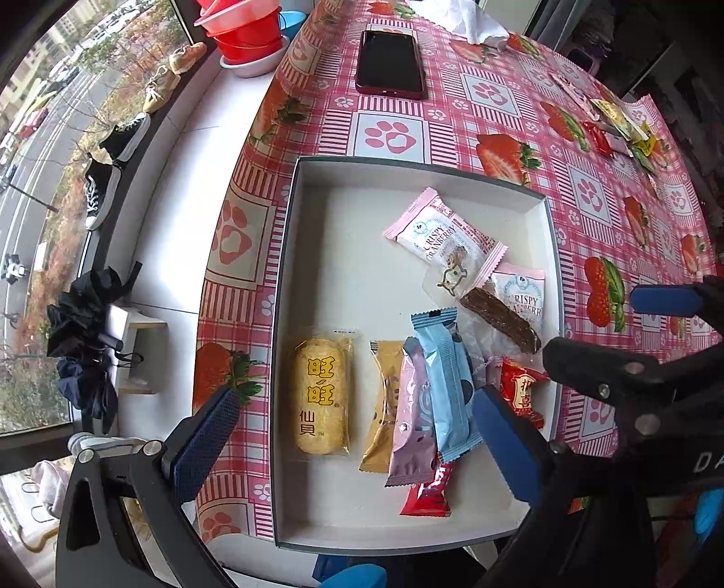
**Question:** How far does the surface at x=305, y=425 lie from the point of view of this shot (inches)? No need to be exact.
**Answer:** About 7 in.

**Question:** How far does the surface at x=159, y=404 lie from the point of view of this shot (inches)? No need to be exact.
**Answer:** About 28 in.

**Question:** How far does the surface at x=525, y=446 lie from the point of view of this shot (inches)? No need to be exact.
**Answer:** About 3 in.

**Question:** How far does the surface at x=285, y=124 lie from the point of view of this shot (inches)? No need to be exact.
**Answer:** About 8 in.

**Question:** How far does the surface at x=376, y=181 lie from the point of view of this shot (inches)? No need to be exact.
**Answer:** About 8 in.

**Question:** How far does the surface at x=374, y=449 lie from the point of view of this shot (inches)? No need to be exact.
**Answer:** About 7 in.

